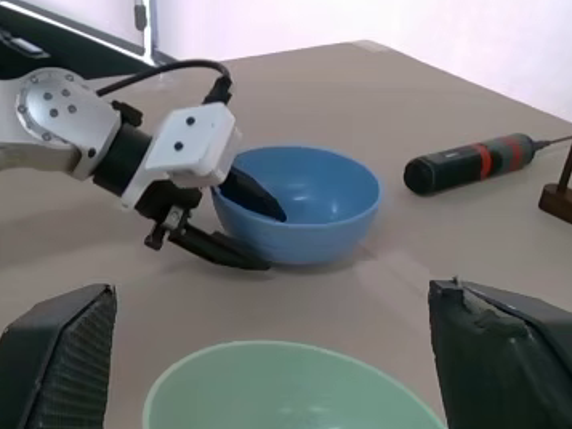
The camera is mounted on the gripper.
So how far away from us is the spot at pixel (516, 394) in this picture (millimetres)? 74 mm
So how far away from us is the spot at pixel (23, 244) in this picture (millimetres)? 468 mm
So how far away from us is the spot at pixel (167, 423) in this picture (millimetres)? 277 mm
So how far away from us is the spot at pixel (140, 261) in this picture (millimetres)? 467 mm
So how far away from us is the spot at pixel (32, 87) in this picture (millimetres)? 380 mm
